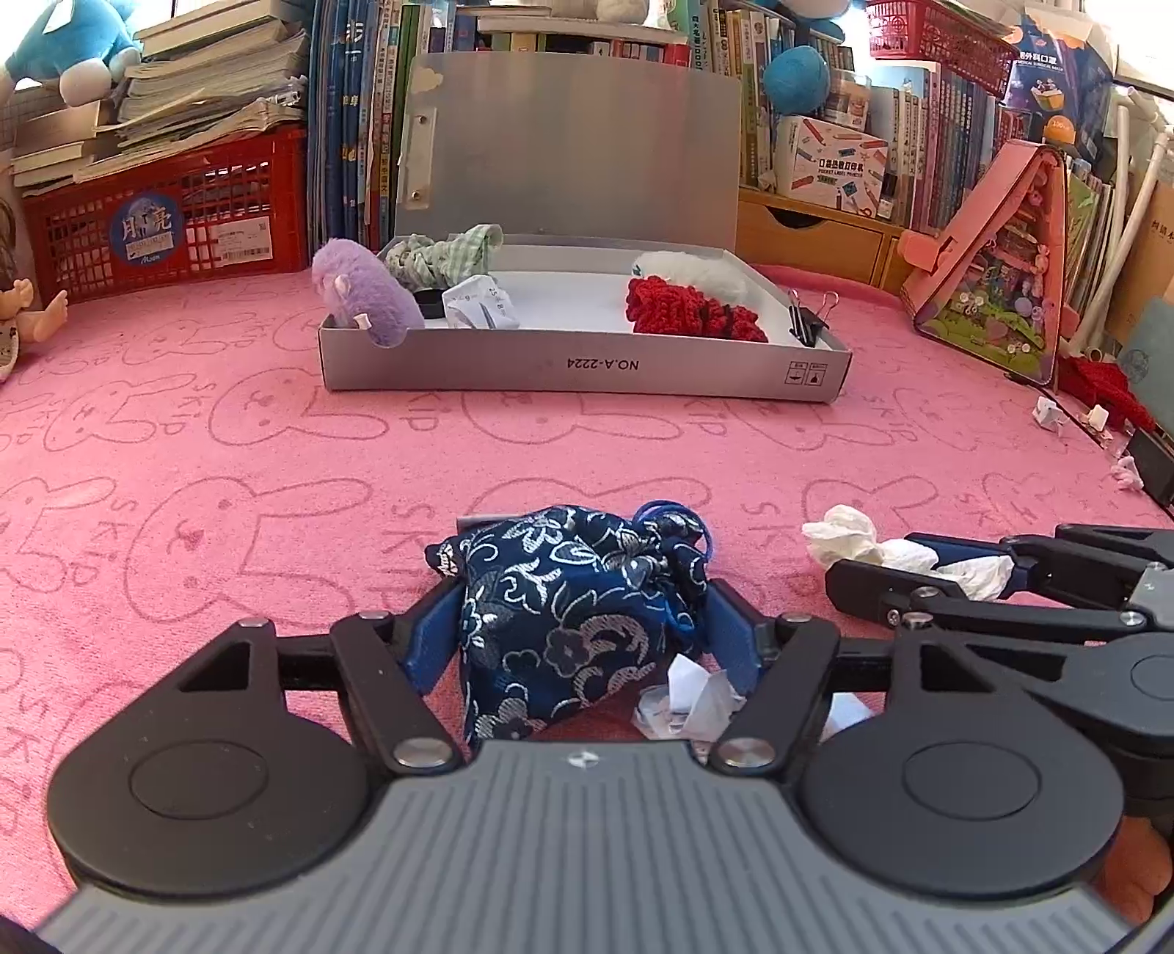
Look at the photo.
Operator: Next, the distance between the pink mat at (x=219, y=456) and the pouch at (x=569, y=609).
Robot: Around 7.6 in.
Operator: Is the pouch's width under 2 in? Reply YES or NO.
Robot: NO.
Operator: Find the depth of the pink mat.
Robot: Depth: 8.5 in.
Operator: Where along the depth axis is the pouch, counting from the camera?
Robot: The depth is 5.0 in.
